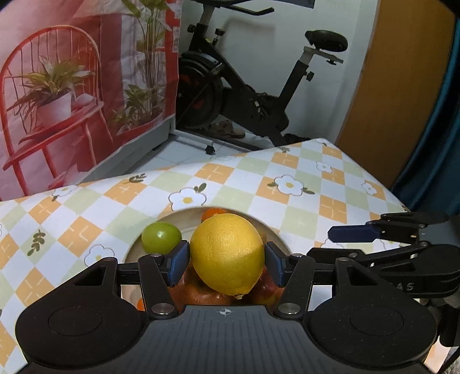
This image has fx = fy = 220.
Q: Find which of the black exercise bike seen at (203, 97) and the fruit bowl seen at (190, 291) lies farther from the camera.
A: The black exercise bike
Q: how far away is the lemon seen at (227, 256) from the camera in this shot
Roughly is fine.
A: Approximately 13 centimetres
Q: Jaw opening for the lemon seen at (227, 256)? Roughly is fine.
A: Approximately 5 centimetres
